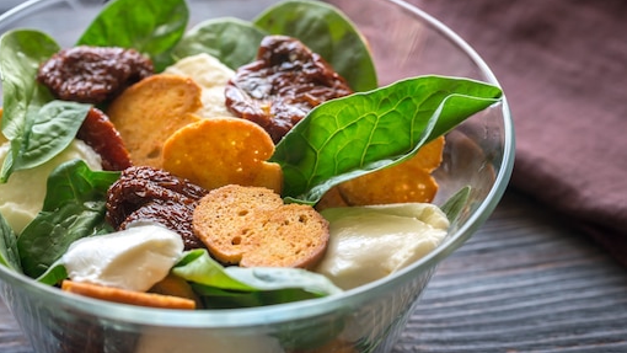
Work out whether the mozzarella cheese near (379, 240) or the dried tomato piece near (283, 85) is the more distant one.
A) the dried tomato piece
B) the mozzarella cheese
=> A
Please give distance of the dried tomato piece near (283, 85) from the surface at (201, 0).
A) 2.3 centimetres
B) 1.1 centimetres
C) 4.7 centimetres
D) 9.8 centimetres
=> D
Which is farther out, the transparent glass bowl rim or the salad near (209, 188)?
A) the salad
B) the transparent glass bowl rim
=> A
